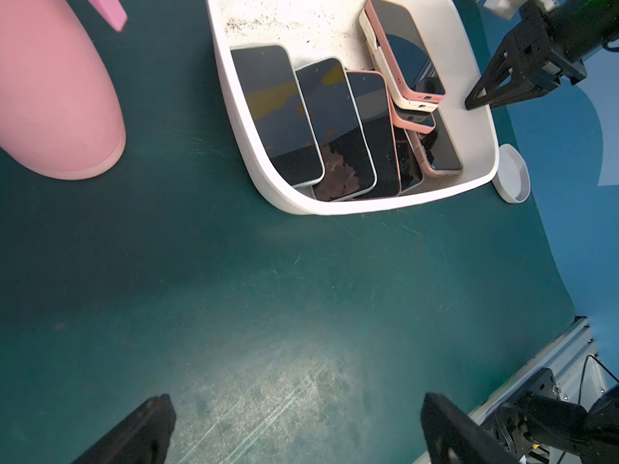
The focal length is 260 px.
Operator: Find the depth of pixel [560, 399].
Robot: 44.8 cm.
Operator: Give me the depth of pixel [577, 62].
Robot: 29.6 cm.
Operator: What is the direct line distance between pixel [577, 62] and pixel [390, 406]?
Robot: 40.3 cm.
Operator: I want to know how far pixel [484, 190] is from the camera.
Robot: 47.5 cm.
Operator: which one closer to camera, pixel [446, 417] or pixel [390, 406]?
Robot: Pixel [446, 417].
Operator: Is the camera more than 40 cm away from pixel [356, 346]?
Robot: Nope.
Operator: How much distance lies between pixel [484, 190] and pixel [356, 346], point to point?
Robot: 36.8 cm.
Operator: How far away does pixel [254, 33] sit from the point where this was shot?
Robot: 30.6 cm.
